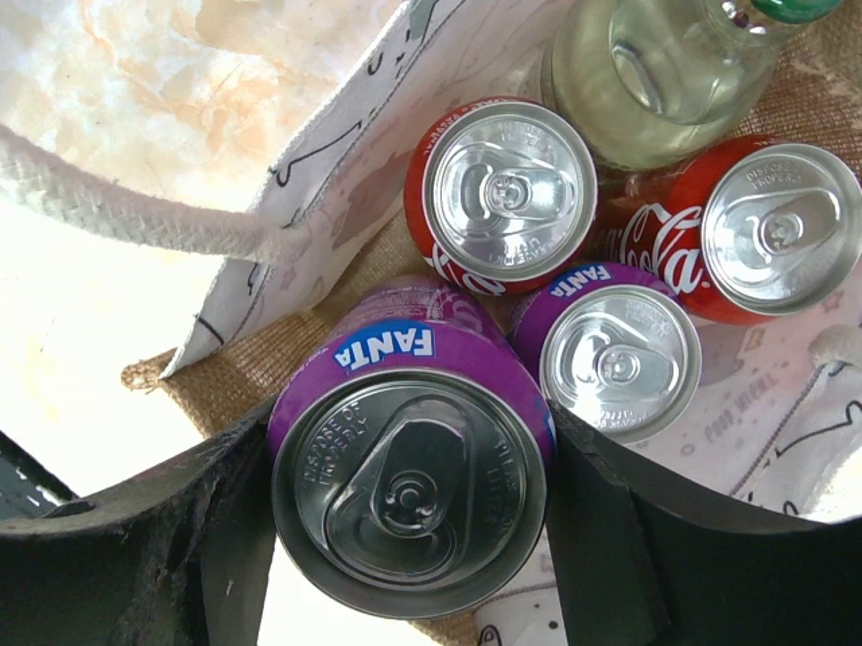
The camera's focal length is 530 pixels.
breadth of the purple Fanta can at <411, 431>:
6 cm
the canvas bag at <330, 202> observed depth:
17 cm
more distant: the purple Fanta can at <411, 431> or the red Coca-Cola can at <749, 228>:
The red Coca-Cola can
